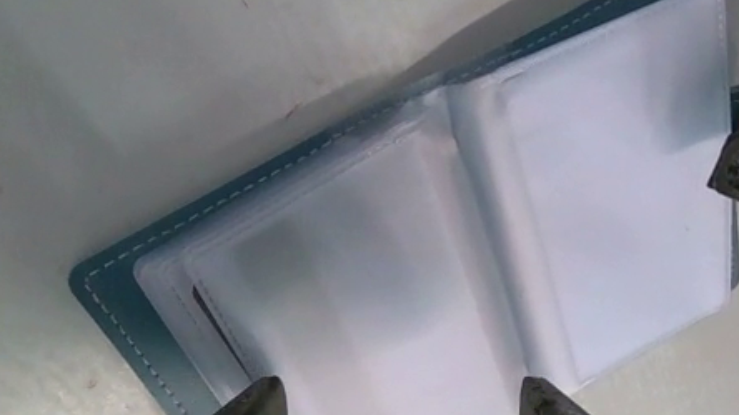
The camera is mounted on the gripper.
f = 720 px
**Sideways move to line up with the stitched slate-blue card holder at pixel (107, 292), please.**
58mm to the left, more or less.

